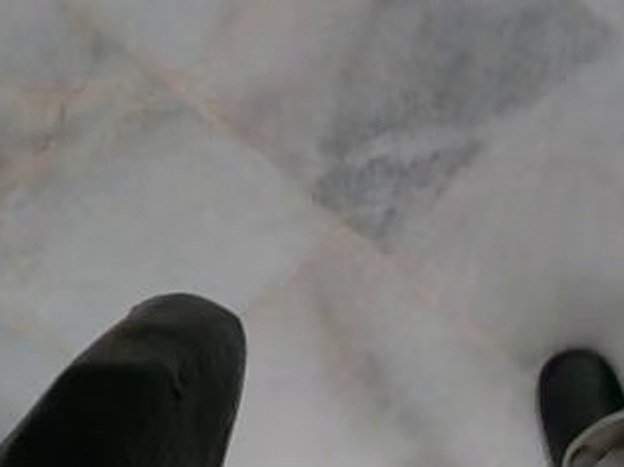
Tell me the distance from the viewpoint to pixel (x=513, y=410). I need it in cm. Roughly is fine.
About 63 cm from the camera.
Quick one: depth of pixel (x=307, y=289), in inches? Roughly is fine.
26 in or so.
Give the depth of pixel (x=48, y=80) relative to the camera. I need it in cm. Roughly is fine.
I'd estimate 72 cm.
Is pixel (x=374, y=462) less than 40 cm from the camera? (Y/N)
N
